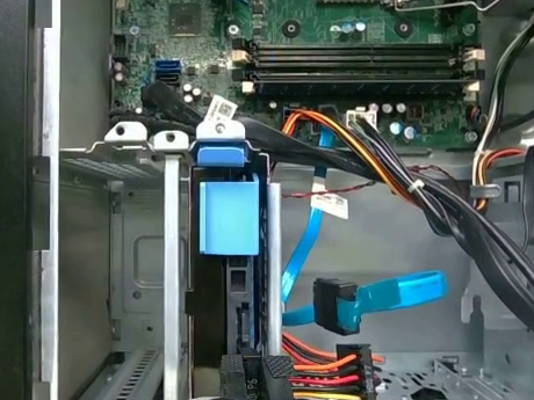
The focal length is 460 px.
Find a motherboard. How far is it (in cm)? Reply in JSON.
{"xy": [268, 14], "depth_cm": 30.7}
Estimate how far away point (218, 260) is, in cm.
16.9
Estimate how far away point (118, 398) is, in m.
0.220
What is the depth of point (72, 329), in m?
0.227
